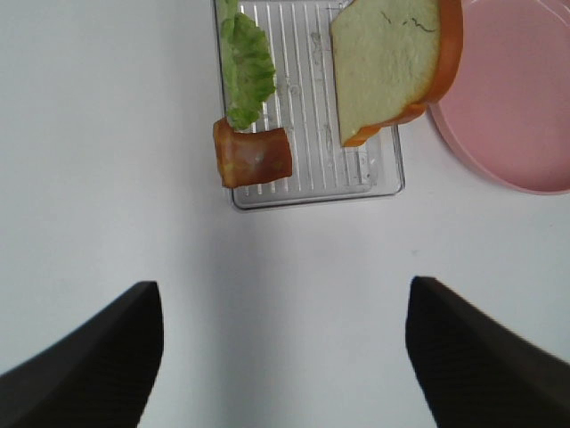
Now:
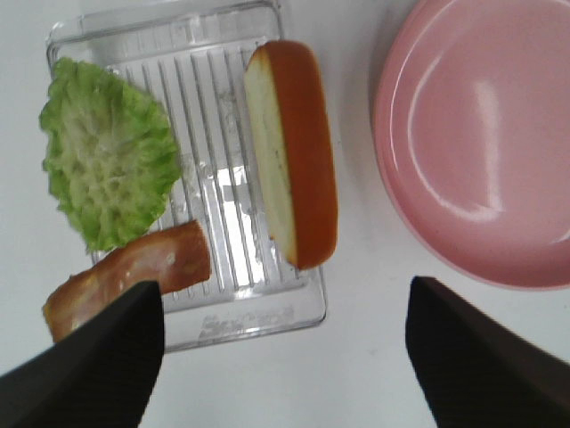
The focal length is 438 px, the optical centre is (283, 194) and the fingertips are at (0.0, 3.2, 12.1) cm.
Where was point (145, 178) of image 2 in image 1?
[249, 87]
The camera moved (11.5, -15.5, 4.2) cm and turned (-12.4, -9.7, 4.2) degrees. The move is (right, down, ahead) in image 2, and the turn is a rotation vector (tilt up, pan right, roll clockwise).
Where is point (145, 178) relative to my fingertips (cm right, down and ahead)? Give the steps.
In image 1: (249, 87)
Lens distortion: small
Corrected for the turn = (249, 87) rotated by (12.4, 9.7, -4.2) degrees = (312, -21)
Shift in y = -21 - 178 = -199 px
Pixels from centre = -21 - 194 = -215 px
Depth = (focal length * move down - pixels from centre * move ahead) / shift = (438 * (-15.5) - (-215) * 4.2) / (-199) = (-6789 - (-903)) / (-199) = -5886 / (-199) = 29.6 cm
Right of the camera = (x - centre x) * depth / focal length = (145 - 283) * 29.6 / 438 = -9.3 cm
Down from the camera = (y - centre y) * depth / focal length = (178 - 194) * 29.6 / 438 = -1.1 cm
From the fingertips = (right, down, depth) - fingertips = (-9.3, -1.1, 29.6) - (0.0, 3.2, 12.1) = (-9.3, -4.3, 17.5) cm
Between the fingers? no
